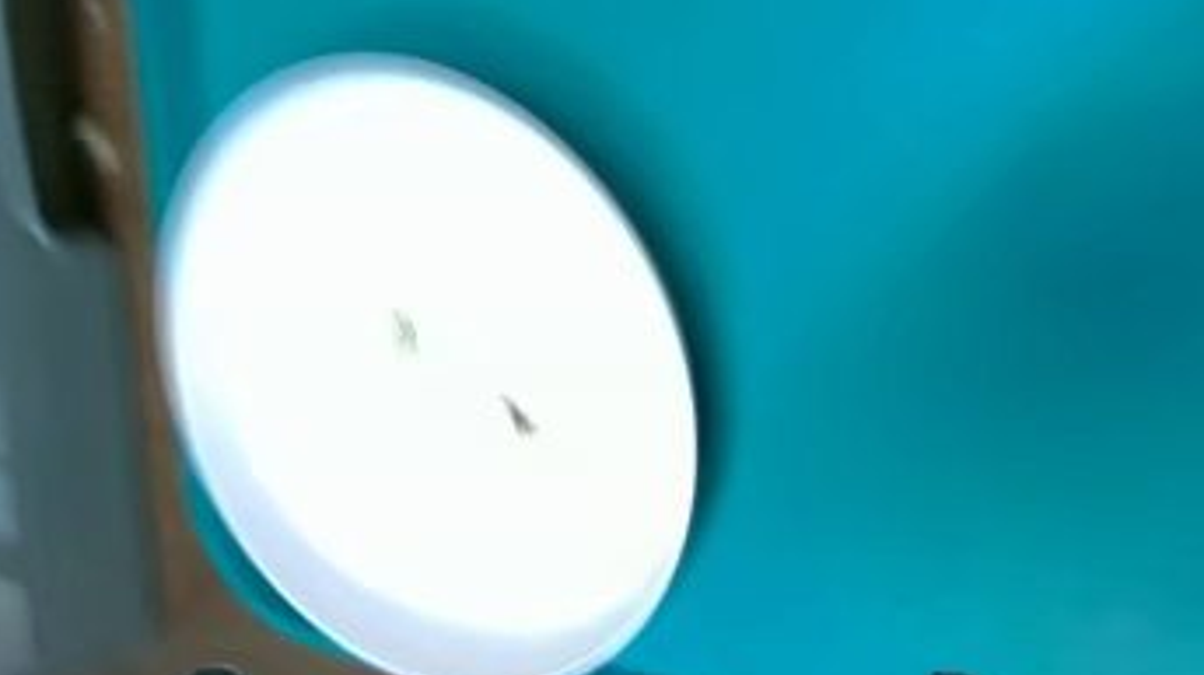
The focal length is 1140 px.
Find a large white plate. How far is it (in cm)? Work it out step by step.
Position in the image: (421, 340)
Opposite edges: (270, 82), (587, 670)
Span in pixels = √((587 − 270)² + (670 − 82)²) = 668 px
Actual span ≈ 19.1 cm
Distance = focal length × actual span / span in pixels = 1140 × 19.1 / 668 = 32.6 cm
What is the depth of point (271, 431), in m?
0.37
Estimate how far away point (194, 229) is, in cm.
35.9
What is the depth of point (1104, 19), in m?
0.24
